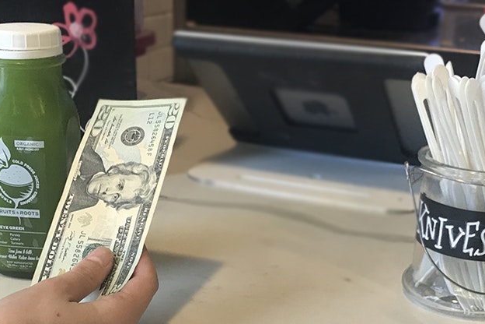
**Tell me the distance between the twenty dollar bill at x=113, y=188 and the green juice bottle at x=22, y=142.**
It comes to 0.067 m.

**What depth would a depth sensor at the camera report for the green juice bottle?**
The camera is 0.757 m from the green juice bottle.

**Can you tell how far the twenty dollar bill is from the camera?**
0.756 m.

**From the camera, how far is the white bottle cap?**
Roughly 0.729 m from the viewpoint.

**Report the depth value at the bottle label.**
Maybe 0.776 m.

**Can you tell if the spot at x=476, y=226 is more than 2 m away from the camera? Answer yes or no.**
no

